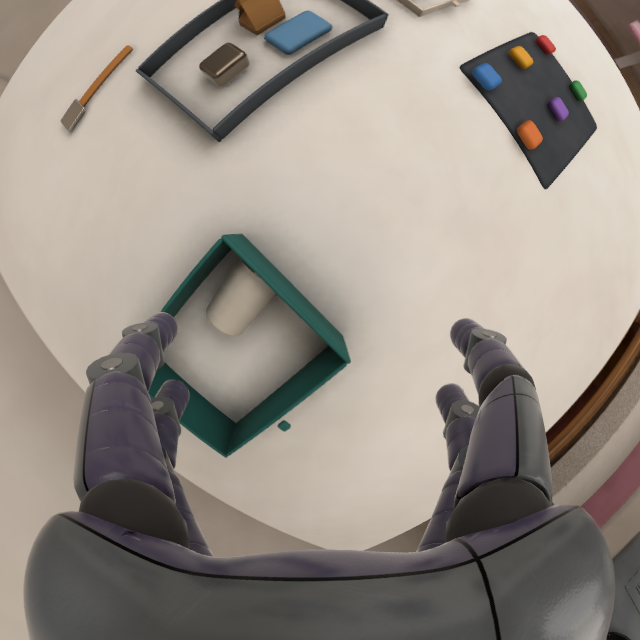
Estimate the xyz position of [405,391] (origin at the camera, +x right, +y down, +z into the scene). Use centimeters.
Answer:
(9.7, 8.1, 29.3)

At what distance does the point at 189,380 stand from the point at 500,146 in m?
0.43

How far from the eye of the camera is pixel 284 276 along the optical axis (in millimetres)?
247

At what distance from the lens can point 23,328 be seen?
1.040 ft

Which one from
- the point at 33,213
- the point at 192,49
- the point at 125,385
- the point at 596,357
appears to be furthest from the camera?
the point at 596,357

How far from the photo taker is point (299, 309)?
0.20 m

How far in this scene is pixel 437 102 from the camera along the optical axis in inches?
7.65

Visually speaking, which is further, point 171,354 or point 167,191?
point 171,354

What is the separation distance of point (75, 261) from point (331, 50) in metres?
0.36

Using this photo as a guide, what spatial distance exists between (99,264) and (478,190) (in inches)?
16.33

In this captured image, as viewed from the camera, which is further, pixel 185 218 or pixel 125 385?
pixel 185 218

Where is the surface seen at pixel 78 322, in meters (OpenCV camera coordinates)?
(-0.307, 0.003, 0.252)

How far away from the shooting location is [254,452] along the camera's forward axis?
316 mm

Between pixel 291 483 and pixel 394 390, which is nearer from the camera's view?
pixel 394 390

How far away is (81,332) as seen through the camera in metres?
0.26

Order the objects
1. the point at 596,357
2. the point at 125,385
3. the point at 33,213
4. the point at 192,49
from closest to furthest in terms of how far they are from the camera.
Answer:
the point at 125,385, the point at 192,49, the point at 33,213, the point at 596,357

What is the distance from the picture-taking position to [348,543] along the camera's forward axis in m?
0.41

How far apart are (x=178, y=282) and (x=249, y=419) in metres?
0.16

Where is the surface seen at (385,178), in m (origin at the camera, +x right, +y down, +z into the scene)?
(0.060, -0.129, 0.222)

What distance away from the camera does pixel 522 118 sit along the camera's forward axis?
0.19 m

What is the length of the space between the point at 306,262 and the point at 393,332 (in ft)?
0.36

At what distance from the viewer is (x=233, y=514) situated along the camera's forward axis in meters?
0.47

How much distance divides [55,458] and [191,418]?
322 mm
